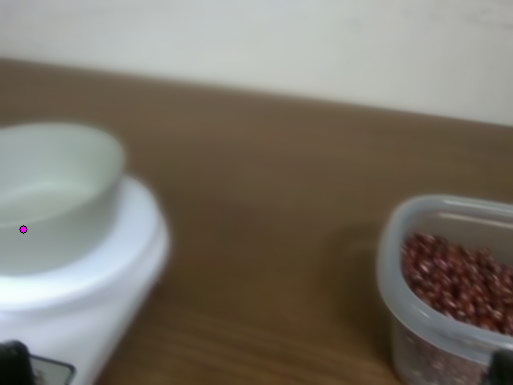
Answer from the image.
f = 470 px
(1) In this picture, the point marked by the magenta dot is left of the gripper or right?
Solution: left
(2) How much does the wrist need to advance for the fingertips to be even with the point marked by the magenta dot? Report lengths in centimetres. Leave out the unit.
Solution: 14.0
